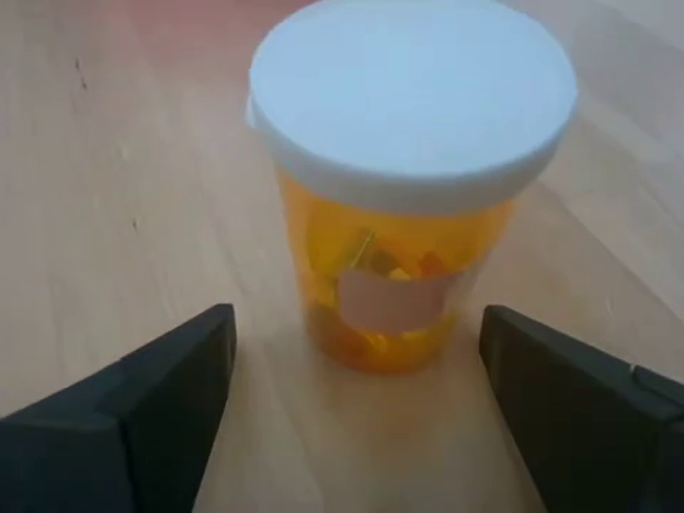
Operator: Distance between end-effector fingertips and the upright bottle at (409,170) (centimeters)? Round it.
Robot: about 6 cm
